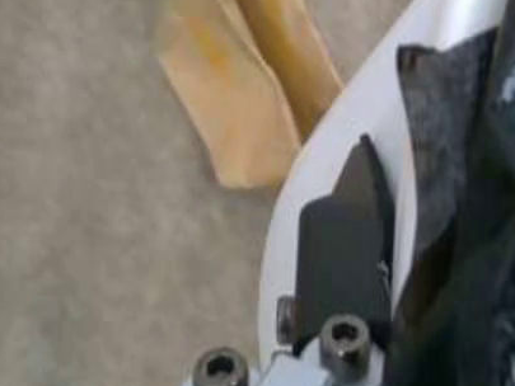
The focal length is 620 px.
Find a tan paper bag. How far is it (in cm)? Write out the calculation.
Position in the image: (244, 60)
Edge pixels: (174, 87), (311, 20)
Apparent size = sqrt((311 - 174)**2 + (87 - 20)**2) = 153 px
Real size ~ 12.5 cm
Distance from the camera = focal length * real size / apparent size = 620 * 12.5 / 153 = 50.7 cm
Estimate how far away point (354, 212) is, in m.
0.116
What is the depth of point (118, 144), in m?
0.506
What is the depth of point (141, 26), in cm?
53.1
